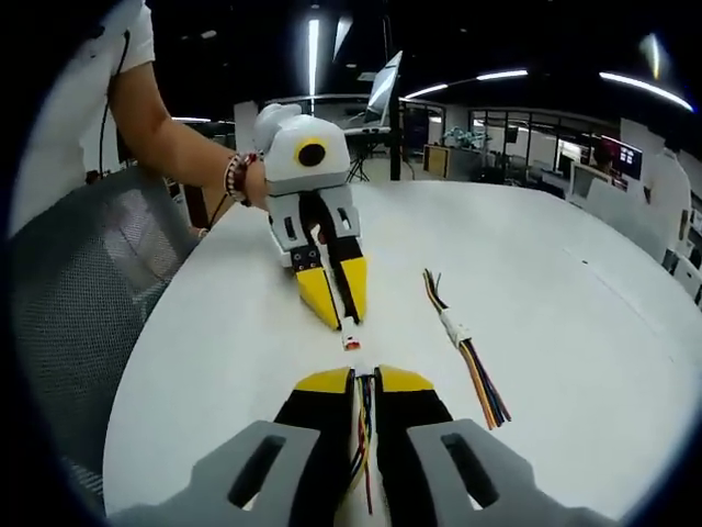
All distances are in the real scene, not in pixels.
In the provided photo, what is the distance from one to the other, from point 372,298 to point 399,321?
0.117 feet

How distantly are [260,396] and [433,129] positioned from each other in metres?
6.291

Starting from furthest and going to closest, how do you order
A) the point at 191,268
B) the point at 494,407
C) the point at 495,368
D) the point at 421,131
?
the point at 421,131 → the point at 191,268 → the point at 495,368 → the point at 494,407

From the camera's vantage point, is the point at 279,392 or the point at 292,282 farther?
the point at 292,282

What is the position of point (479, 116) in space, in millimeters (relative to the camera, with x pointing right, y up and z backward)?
(3081, 3851, -4439)

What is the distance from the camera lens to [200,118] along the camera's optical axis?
4.401 metres

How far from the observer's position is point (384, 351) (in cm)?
15.1

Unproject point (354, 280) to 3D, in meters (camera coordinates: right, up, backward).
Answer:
(-0.004, -0.010, -0.177)

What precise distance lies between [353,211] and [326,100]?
6.515m

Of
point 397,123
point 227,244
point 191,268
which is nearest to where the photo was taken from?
point 191,268

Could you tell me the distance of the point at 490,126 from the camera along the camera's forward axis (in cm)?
422.6

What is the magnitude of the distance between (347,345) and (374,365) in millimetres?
25

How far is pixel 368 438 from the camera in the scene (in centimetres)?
9.2

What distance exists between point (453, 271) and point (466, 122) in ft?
21.346

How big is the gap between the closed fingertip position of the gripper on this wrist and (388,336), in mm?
37

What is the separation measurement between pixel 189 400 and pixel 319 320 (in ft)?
0.398

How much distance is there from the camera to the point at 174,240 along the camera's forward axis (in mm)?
265

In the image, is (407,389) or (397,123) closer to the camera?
(407,389)

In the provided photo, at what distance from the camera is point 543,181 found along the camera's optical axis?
3.127 m

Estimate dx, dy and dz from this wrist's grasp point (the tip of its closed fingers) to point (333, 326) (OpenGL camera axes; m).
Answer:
(-0.030, 0.011, -0.038)

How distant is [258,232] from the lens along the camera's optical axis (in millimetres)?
333

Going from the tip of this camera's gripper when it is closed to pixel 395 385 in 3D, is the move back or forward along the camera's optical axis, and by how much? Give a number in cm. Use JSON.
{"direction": "back", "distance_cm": 4.0}

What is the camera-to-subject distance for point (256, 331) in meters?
0.165

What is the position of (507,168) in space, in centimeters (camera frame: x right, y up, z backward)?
(309.4, 206.4, -382.6)

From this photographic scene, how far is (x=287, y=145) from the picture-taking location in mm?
160

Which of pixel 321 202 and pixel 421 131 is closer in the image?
pixel 321 202

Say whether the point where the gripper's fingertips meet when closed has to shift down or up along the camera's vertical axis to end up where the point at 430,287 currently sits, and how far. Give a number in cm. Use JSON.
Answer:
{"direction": "up", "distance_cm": 3.6}
